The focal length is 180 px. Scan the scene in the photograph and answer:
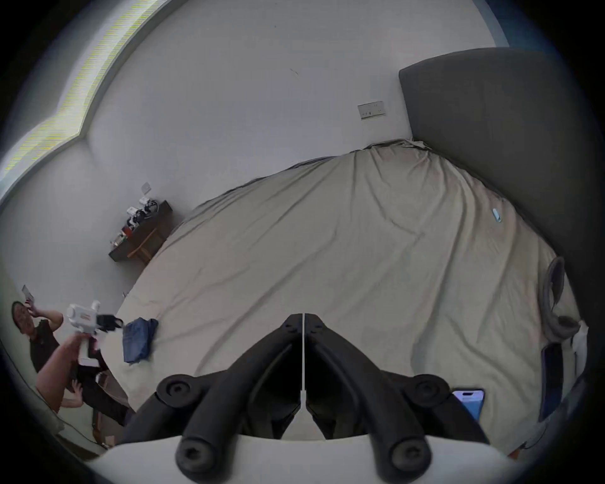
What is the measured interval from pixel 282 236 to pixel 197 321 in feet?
1.284

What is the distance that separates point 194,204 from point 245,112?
99.3cm

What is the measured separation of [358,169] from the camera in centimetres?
82.8

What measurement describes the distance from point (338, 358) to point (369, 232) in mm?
459

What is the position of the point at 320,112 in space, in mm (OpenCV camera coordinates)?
(117, -849, 965)

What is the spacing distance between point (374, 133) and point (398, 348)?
4.087 feet

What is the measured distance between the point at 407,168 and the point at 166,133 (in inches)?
69.38

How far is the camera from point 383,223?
48.3 centimetres

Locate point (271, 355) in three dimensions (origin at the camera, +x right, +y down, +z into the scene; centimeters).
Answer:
(-1.3, 4.9, 6.7)

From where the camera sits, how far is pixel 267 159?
1.215 m

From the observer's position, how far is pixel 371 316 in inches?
12.22

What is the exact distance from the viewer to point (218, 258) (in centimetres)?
65.7

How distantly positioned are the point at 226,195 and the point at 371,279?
131.2 centimetres

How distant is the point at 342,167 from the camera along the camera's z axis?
36.38 inches

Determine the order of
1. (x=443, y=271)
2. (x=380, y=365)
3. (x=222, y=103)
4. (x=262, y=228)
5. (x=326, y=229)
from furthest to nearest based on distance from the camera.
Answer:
(x=222, y=103) > (x=262, y=228) > (x=326, y=229) > (x=443, y=271) > (x=380, y=365)

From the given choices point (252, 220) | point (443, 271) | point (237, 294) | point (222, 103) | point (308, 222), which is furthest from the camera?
point (222, 103)

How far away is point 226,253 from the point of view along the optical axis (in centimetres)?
66.9

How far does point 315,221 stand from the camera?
1.997 feet

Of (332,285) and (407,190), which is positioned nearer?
(332,285)

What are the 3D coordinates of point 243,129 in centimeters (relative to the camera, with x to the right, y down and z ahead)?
(-41.5, -80.3, 106.3)

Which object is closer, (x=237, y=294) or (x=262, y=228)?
(x=237, y=294)

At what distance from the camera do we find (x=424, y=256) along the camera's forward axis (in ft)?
1.165

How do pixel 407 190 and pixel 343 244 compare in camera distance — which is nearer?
pixel 343 244
